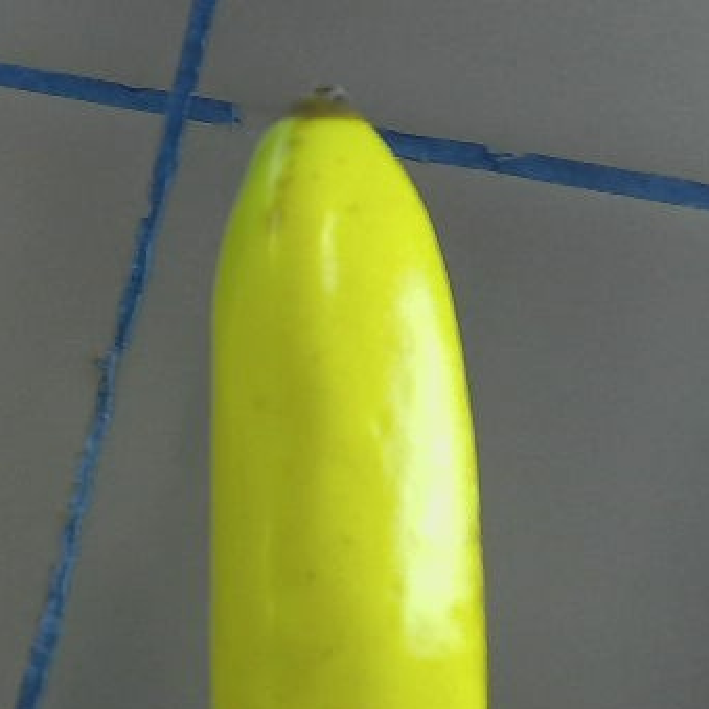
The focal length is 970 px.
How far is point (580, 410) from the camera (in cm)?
35.5
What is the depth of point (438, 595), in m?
0.127
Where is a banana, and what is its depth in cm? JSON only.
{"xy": [348, 613], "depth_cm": 12.4}
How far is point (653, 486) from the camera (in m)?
0.347
